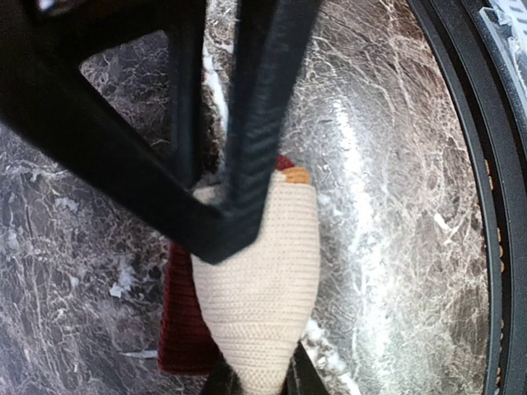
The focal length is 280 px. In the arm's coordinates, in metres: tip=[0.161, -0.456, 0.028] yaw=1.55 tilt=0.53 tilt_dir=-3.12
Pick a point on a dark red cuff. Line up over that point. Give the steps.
Dark red cuff: at (177, 329)
Going straight down, the gripper lands at: (262, 346)
Gap right in the image ≈ -0.027 m
Gap up in the image ≈ 0.009 m
Image right, in the arm's axes = (cos(yaw), sin(yaw)) = (cos(1.55), sin(1.55)) = (0.021, 1.000)
Image up, in the arm's axes = (-sin(yaw), cos(yaw)) = (-1.000, 0.021)
Move = gap right · image right + gap up · image up = -0.027 · (0.021, 1.000) + 0.009 · (-1.000, 0.021) = (-0.010, -0.027) m
Goal = tip + move = (0.161, -0.456) + (-0.010, -0.027) = (0.151, -0.483) m
Distance to move = √((-0.010)² + (-0.027)²) = 0.029 m
Already lined up (within 0.02 m)? 0.029 ≥ 0.02, so no
